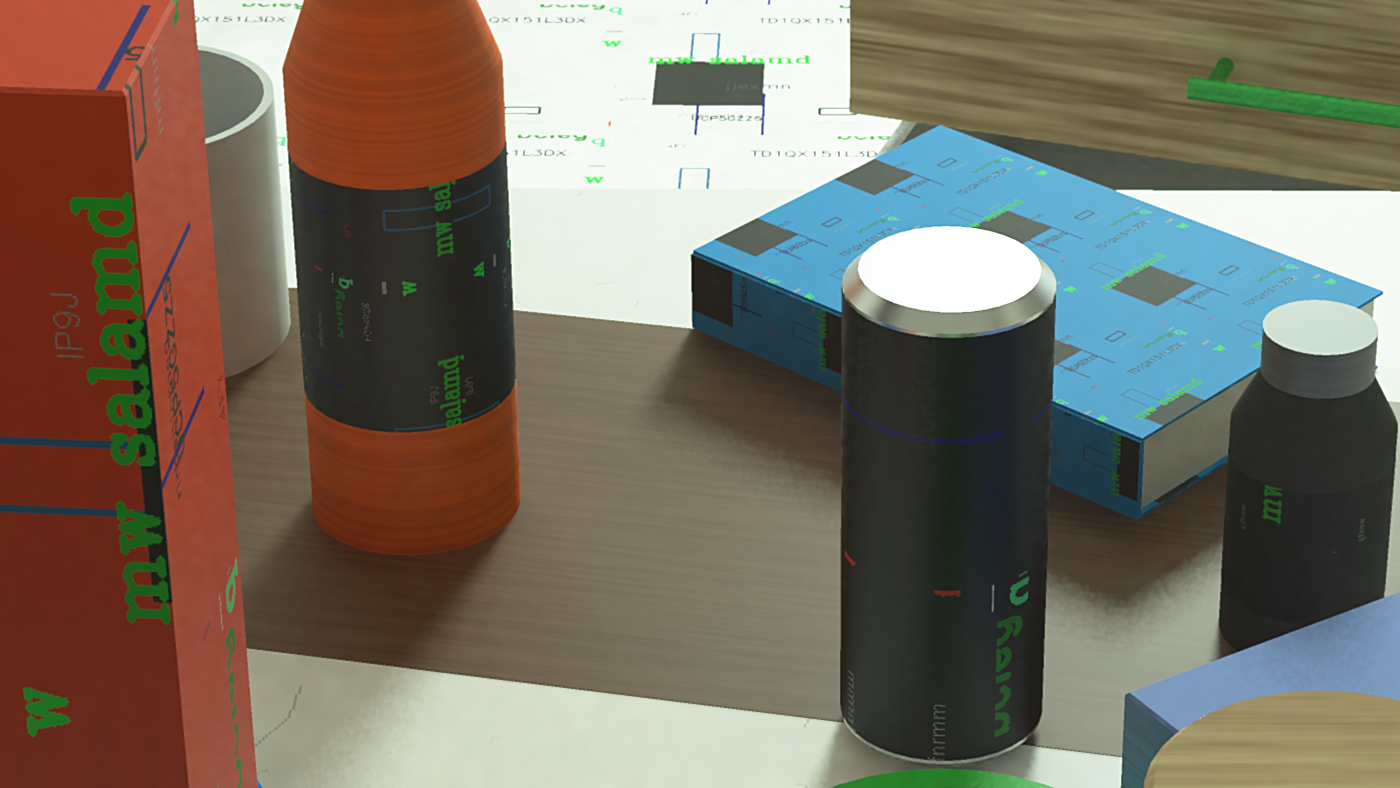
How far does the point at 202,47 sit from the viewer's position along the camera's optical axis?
4.138 feet

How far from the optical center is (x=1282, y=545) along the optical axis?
107.6 centimetres

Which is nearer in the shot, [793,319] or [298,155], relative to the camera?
[298,155]

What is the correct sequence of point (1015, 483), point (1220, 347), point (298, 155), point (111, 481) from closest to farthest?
point (111, 481)
point (1015, 483)
point (298, 155)
point (1220, 347)

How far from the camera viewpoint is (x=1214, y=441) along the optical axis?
1.18 m

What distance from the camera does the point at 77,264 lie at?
2.401 feet

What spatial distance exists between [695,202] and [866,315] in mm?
348

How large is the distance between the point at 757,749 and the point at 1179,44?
3.093 ft

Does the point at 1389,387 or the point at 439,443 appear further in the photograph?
the point at 1389,387

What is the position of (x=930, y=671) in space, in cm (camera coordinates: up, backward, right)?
(-7.0, -103.6, 5.9)

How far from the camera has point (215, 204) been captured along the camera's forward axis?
121.3 cm

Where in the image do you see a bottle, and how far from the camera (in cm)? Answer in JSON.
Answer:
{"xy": [1307, 477], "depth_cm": 106.4}

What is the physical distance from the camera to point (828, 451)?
3.928 feet

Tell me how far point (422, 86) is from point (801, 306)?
186 millimetres

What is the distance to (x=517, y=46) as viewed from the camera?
11.063 ft

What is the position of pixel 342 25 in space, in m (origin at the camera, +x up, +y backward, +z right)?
(0.098, -1.081, -0.095)

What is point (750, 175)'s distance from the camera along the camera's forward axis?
315.8 centimetres

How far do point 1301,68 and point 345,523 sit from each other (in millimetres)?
887
